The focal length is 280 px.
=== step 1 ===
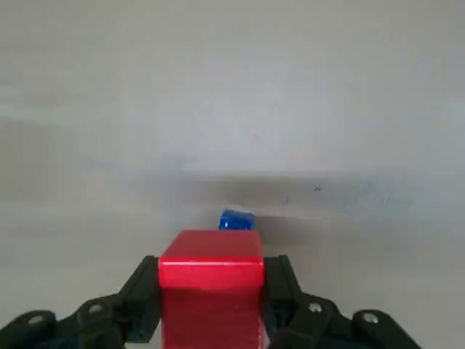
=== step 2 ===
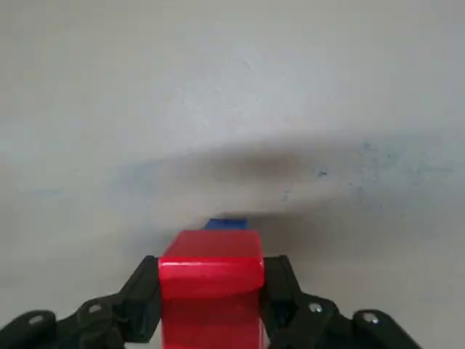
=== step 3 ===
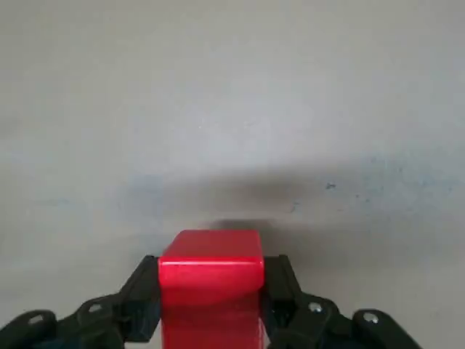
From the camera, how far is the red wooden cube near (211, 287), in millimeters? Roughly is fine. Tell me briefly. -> Close to 124 mm.
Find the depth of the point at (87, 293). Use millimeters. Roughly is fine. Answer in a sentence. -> I'd say 247 mm.
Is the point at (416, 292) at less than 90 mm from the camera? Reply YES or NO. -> NO
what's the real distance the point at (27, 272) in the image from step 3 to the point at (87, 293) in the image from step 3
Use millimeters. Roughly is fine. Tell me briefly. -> Around 58 mm, point to point.
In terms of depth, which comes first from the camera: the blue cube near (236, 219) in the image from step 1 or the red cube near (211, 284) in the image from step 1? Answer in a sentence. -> It looks like the red cube is nearer.
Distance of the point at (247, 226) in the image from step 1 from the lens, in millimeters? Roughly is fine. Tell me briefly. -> 265 mm from the camera.
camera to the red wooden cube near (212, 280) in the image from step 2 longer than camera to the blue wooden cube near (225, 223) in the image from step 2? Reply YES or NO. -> NO
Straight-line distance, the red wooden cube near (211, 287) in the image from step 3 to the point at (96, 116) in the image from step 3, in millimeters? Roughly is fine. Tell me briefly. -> Around 186 mm, point to point.
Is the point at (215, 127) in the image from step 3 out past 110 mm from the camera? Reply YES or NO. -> YES
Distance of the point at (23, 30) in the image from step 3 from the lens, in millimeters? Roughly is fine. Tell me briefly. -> 239 mm.
